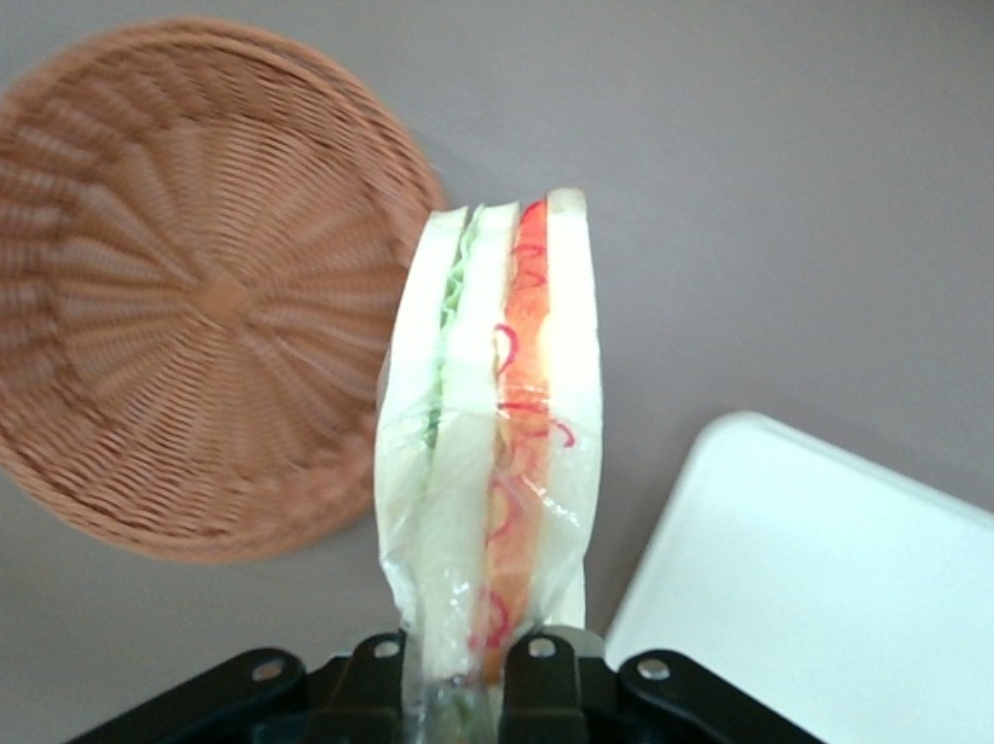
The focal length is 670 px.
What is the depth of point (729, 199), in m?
0.407
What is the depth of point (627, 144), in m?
0.405
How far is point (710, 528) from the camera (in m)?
0.422
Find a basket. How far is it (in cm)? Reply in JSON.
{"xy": [184, 284], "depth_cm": 40.4}
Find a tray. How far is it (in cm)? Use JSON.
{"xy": [840, 596], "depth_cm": 42.4}
